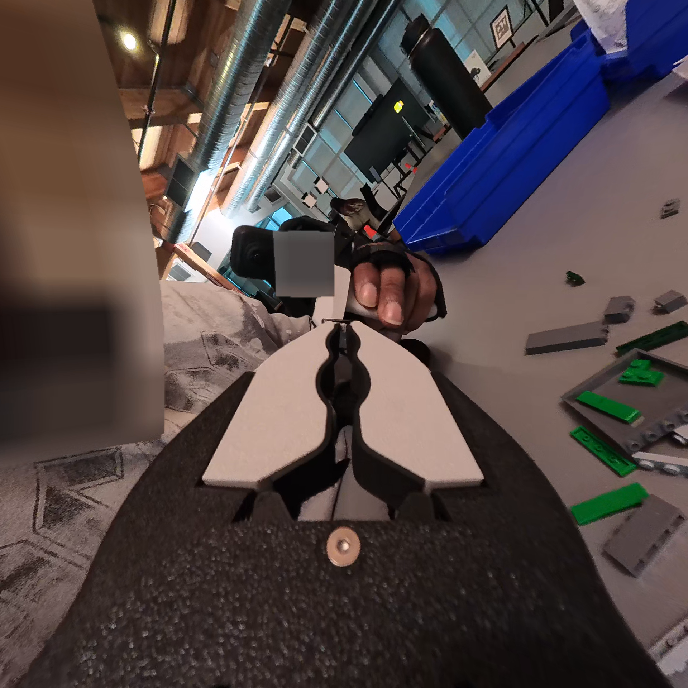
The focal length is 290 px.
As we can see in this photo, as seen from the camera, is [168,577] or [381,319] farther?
[381,319]

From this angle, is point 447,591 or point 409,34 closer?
point 447,591

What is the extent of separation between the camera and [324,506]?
0.289m

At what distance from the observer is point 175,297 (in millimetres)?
345

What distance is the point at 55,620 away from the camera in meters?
0.164

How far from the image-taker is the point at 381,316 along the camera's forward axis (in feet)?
0.585

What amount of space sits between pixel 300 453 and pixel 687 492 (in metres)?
0.170

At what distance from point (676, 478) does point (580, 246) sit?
0.224 m

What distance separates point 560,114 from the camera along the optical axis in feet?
1.298

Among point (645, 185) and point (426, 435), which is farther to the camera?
point (645, 185)

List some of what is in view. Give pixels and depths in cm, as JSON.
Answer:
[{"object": "long grey tile", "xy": [565, 337], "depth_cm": 21.1}, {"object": "grey bench", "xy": [521, 260], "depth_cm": 33.2}]

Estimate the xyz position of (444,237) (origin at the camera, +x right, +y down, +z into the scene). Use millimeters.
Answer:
(159, -169, 459)

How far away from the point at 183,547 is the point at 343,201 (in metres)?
4.576

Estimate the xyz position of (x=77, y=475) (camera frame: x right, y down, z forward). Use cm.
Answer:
(-18.2, 9.0, 19.7)

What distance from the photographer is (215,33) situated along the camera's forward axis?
10.537 ft

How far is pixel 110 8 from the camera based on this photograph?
2.317 metres

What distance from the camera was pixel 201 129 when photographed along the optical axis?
131.41 inches

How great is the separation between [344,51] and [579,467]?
6.383 m
